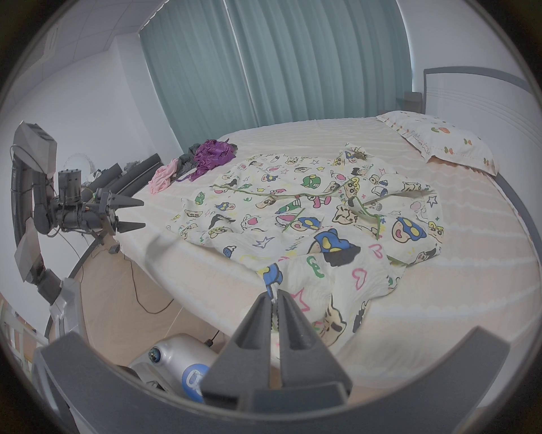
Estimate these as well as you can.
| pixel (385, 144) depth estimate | 44.6 centimeters |
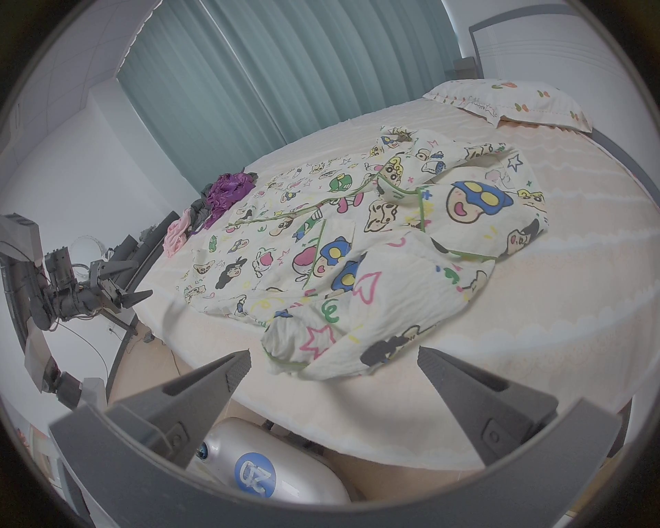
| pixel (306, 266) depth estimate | 19.2 centimeters |
